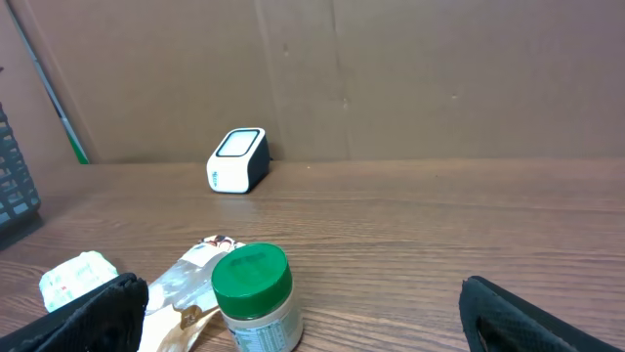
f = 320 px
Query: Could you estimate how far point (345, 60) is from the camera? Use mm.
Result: I'd estimate 570 millimeters.
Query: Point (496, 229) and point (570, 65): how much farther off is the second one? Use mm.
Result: Something like 79 millimeters.
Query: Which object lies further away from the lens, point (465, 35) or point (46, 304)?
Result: Point (465, 35) is deeper.
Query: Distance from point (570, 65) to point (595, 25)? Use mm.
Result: 53 millimeters
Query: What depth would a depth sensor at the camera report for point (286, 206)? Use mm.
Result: 518 millimeters from the camera.
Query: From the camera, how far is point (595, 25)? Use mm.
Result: Somewhere near 439 millimeters.
